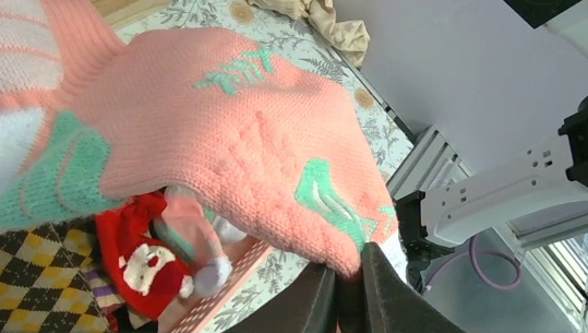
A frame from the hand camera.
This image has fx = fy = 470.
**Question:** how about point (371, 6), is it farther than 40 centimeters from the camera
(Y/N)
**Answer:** Y

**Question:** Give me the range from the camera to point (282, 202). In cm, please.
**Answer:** 13.1 centimeters

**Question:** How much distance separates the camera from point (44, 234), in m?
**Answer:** 0.403 meters

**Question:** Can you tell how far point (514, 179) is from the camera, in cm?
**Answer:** 44.1 centimeters

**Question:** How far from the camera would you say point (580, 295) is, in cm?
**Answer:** 92.2 centimeters

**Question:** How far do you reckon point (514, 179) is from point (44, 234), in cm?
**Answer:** 42.2 centimeters

